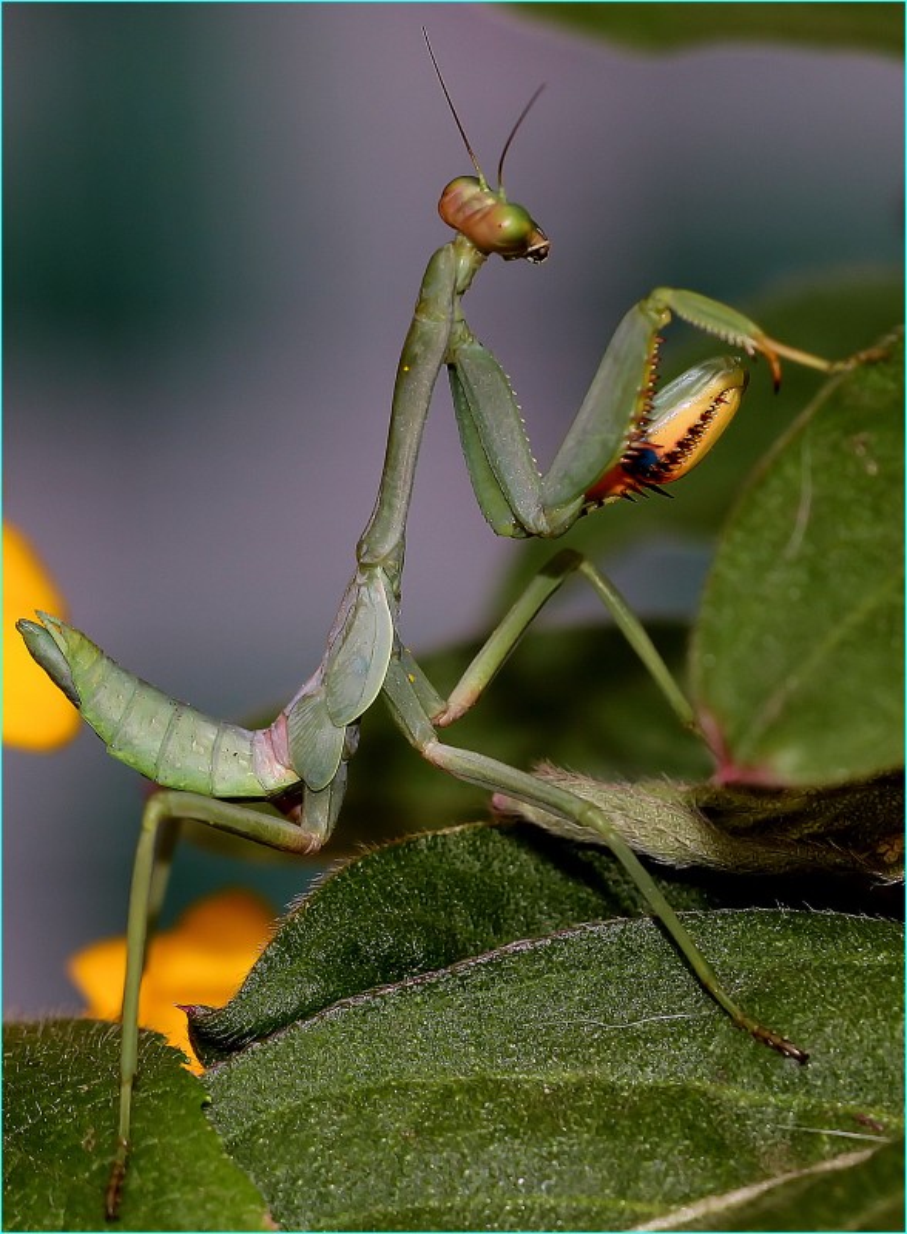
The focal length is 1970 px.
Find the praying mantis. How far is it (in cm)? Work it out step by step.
Position in the image: (370, 640)
Edge pixels: (111, 1214), (667, 289)
Apparent span = sqrt((667 - 111)^2 + (1214 - 289)^2) = 1079 px
Physical span: about 7.3 cm
Distance from the camera = focal length * physical span / apparent span = 1970 * 7.3 / 1079 = 13.3 cm
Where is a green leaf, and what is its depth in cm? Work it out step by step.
Position in the image: (417, 921)
Edge pixels: (190, 1014), (694, 889)
Apparent span = sqrt((694 - 190)^2 + (1014 - 889)^2) = 519 px
Physical span: about 2.9 cm
Distance from the camera = focal length * physical span / apparent span = 1970 * 2.9 / 519 = 11.0 cm
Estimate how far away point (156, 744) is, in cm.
13.5
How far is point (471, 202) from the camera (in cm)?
12.8
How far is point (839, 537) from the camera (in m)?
0.093
